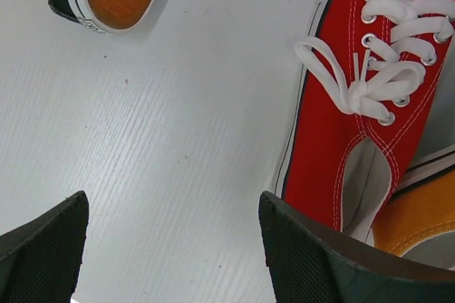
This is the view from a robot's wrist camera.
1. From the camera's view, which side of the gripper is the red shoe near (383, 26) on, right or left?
right
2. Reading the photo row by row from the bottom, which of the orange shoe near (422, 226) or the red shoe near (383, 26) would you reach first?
the orange shoe
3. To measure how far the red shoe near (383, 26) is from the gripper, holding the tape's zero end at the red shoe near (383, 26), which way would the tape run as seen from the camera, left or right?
left
